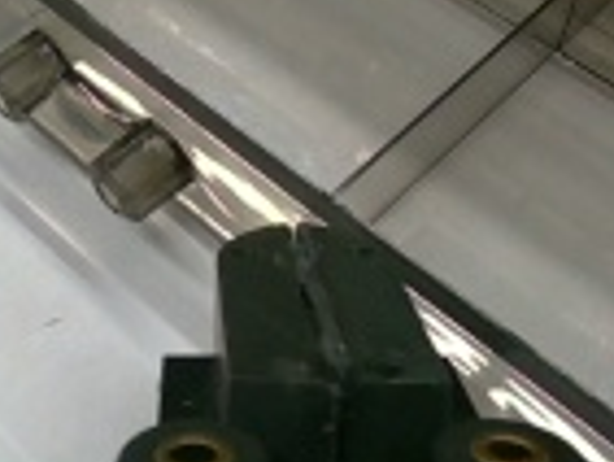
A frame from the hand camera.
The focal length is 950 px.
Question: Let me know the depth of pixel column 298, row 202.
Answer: approximately 4.0 in

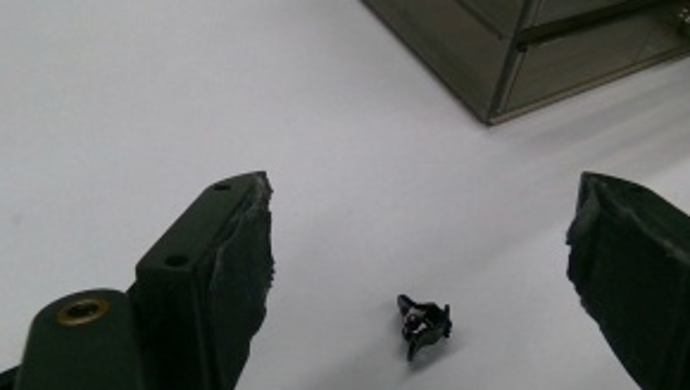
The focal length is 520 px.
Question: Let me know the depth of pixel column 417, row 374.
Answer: approximately 4.9 in

